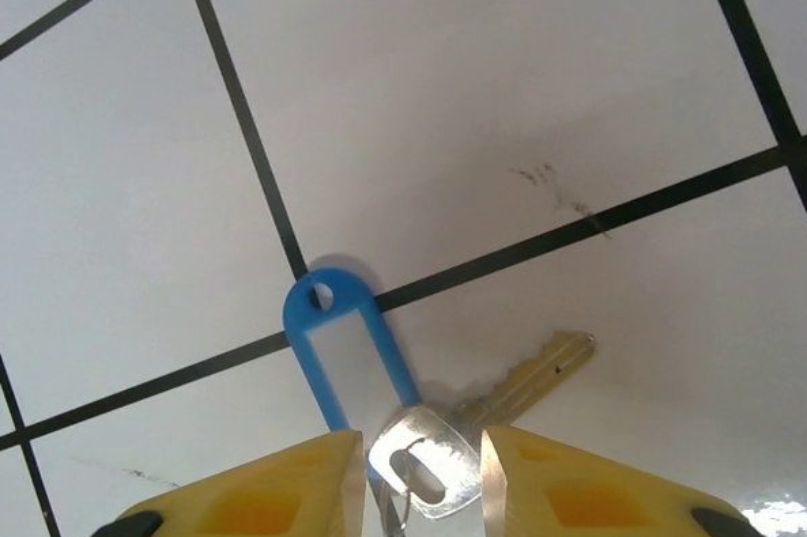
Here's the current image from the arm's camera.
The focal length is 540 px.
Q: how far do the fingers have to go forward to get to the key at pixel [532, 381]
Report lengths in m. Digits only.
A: 0.019
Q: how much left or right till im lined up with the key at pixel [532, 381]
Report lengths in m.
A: 0.023 right
